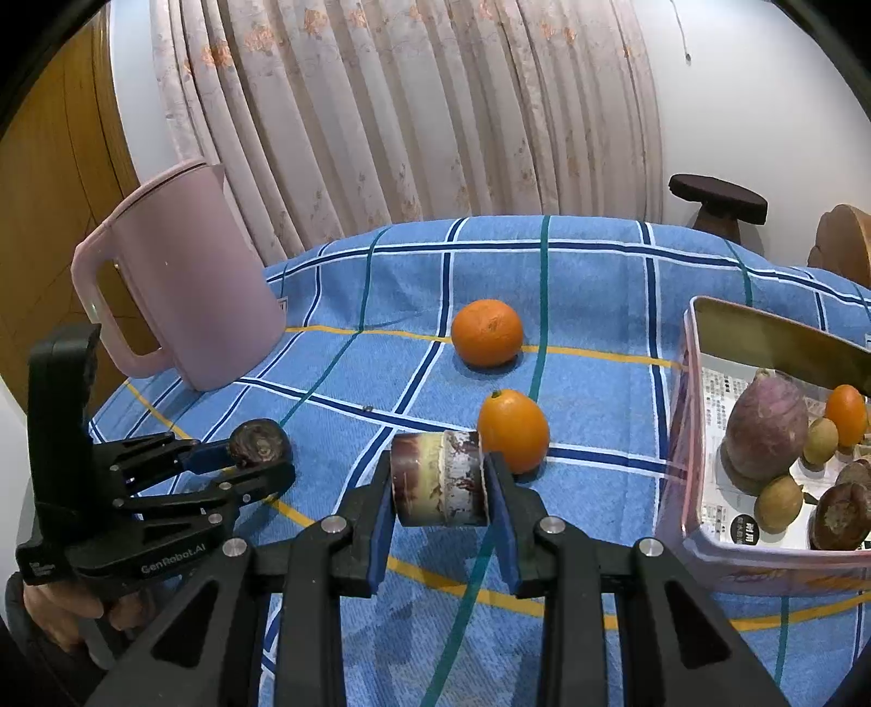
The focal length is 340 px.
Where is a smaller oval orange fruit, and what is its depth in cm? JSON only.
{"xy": [512, 426], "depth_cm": 14.1}
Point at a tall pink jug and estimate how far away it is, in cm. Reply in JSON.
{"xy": [189, 268], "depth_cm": 22.1}
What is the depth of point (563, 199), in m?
1.236
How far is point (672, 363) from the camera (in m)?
0.179
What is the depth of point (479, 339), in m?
0.203
